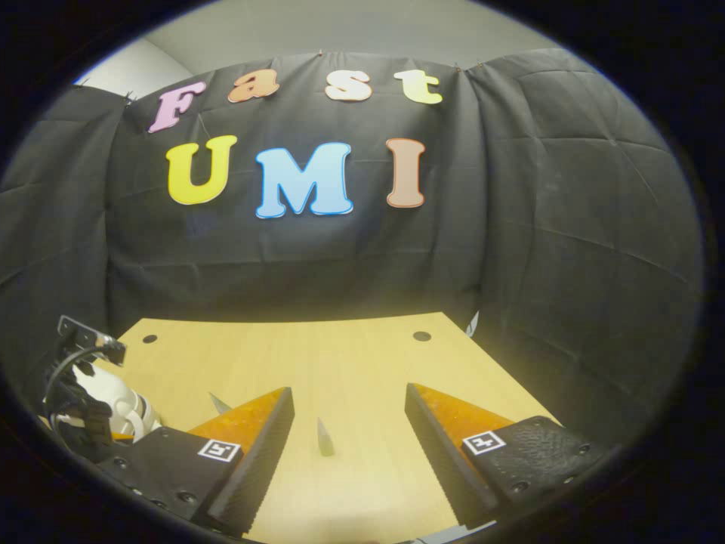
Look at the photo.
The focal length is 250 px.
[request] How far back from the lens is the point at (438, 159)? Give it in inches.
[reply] 38.5 in, roughly.
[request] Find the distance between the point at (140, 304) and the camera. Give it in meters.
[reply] It's about 0.752 m away.
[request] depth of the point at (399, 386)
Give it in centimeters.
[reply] About 46.2 cm from the camera.
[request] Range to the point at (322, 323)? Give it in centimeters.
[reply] It's about 72.1 cm away.
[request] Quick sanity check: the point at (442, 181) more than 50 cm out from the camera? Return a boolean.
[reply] true
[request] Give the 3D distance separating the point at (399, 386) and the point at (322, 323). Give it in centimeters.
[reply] About 34.5 cm apart.
